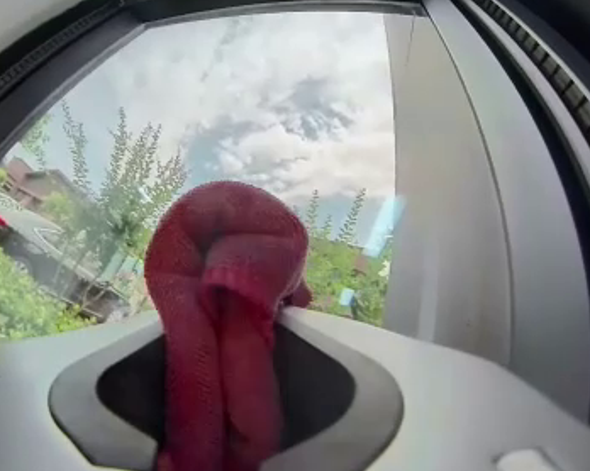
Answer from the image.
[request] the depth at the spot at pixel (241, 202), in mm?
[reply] 87
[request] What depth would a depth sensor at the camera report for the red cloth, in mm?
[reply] 79
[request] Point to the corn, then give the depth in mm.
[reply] No corn visible
